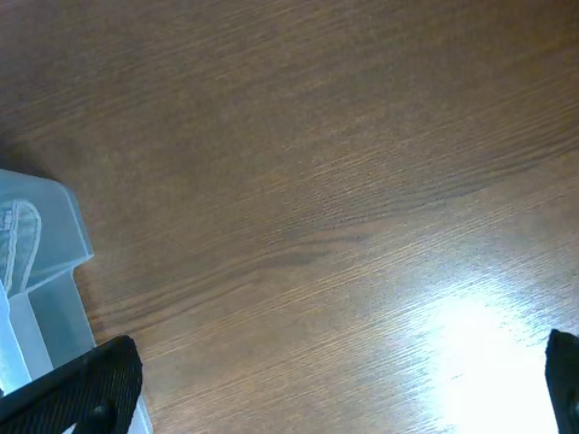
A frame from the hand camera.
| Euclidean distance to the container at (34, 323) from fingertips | 197 mm. |
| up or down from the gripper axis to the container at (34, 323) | Down. |
